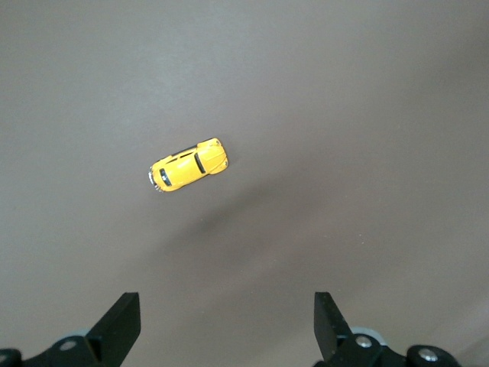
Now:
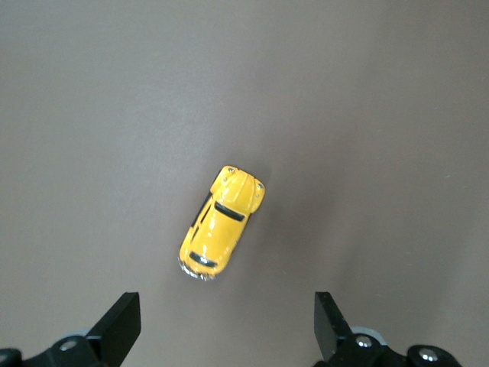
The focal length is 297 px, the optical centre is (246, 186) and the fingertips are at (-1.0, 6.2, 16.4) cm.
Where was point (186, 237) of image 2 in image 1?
[163, 159]
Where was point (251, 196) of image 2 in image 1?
[217, 165]
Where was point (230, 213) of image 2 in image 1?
[199, 164]
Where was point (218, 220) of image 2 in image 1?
[190, 163]
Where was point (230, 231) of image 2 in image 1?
[192, 173]
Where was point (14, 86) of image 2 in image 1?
out of view
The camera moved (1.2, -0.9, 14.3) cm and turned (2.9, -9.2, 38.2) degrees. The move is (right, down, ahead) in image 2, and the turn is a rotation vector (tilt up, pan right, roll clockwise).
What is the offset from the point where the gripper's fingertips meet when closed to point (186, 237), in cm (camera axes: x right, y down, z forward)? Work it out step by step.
Match in image 1: (163, 159)
Lens distortion: small
Corrected for the turn = (163, 159) rotated by (-2.9, 9.2, -38.2) degrees = (215, 214)
Disparity in x = 215 - 186 = 29 px
Pixels from centre = 215 - 246 = -31 px
Depth = (focal length * move right - pixels from centre * move ahead) / disparity = (297 * 1.2 - (-31) * 14.3) / 29 = (356.4 - (-443.3)) / 29 = 799.7 / 29 = 27.6 cm
Right of the camera = (x - centre x) * depth / focal length = (186 - 246) * 27.6 / 297 = -5.6 cm
Down from the camera = (y - centre y) * depth / focal length = (237 - 186) * 27.6 / 297 = 4.7 cm
Offset = (right, down, depth) - fingertips = (-5.6, 4.7, 27.6) - (-1.0, 6.2, 16.4) = (-4.6, -1.5, 11.2) cm
Between the fingers? no
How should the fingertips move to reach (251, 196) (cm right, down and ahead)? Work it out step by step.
Match in image 1: (217, 165)
Lens distortion: small, but there's too little parallax to triangulate reliably
Depth by eye ≈ 26.9 cm
Right of the camera = (x - centre x) * depth / focal length = (251 - 246) * 26.9 / 297 = 0.5 cm
Down from the camera = (y - centre y) * depth / focal length = (196 - 186) * 26.9 / 297 = 0.9 cm
Offset = (right, down, depth) - fingertips = (0.5, 0.9, 26.9) - (-1.0, 6.2, 16.4) = (1.5, -5.3, 10.5) cm
Between the fingers? no
